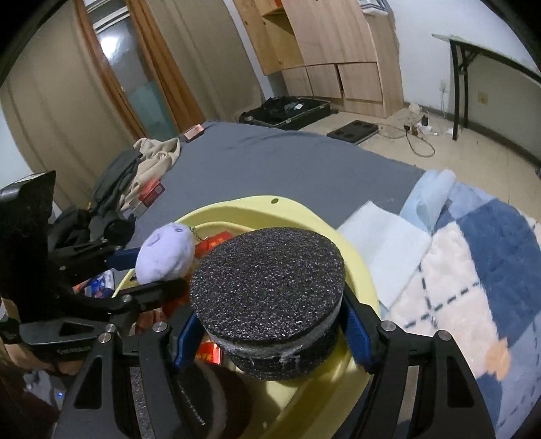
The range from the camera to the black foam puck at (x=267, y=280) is 8 centimetres.
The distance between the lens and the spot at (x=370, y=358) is 6 centimetres.
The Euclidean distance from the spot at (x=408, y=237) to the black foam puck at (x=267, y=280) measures 15 centimetres.
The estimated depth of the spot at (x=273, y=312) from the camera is 7 centimetres.
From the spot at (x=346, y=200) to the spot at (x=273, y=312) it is 19 centimetres.
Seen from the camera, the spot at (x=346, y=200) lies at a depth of 22 centimetres.
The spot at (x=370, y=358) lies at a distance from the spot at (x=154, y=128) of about 222 centimetres.
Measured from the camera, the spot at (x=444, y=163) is 82 centimetres away.
